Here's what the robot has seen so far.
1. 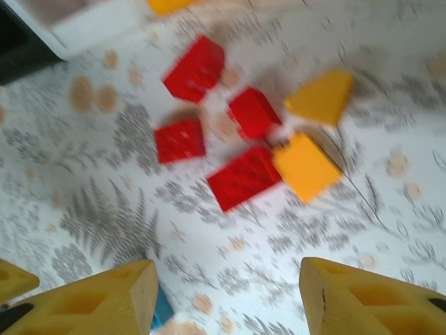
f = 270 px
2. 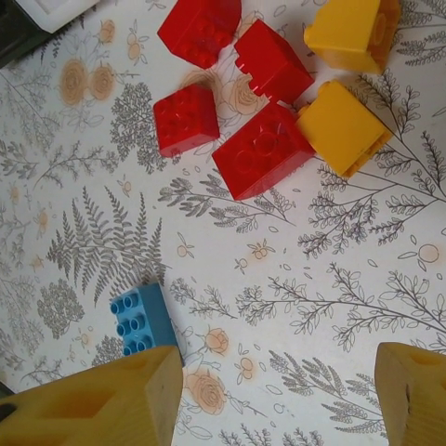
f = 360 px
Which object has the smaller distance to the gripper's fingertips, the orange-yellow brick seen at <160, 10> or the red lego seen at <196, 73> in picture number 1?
the red lego
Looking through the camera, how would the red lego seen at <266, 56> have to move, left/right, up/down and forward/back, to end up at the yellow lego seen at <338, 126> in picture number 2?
0.036 metres right / 0.035 metres down / 0.002 metres back
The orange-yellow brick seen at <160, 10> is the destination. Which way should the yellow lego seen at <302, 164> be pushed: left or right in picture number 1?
left
